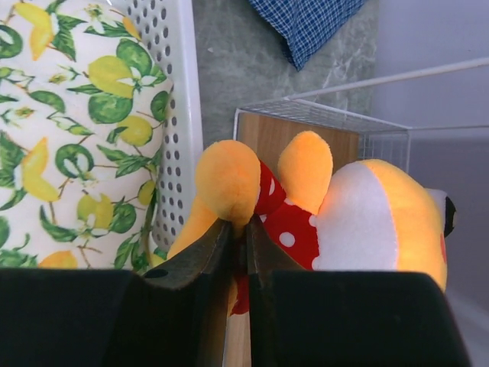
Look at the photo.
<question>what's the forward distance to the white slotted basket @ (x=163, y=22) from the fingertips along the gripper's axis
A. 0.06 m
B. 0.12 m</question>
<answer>B</answer>
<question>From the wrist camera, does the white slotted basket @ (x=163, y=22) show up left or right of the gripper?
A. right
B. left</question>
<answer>B</answer>
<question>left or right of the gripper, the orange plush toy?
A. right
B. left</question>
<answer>A</answer>
